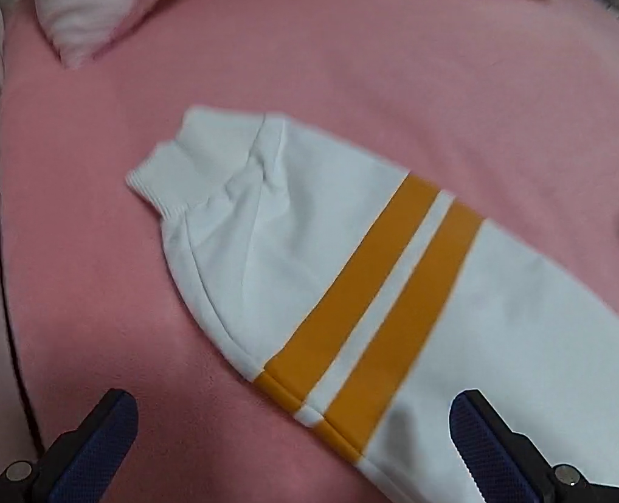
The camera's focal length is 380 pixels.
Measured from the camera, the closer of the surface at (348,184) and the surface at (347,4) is the surface at (348,184).
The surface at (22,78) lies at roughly 9.9 inches from the camera.
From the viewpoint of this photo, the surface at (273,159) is 7.5 inches away.
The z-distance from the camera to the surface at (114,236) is 6.8 inches.
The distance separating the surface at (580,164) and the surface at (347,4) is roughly 10.8 inches.
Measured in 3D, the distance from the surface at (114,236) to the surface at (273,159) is 3.6 inches.
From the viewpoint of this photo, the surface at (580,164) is 9.4 inches away.
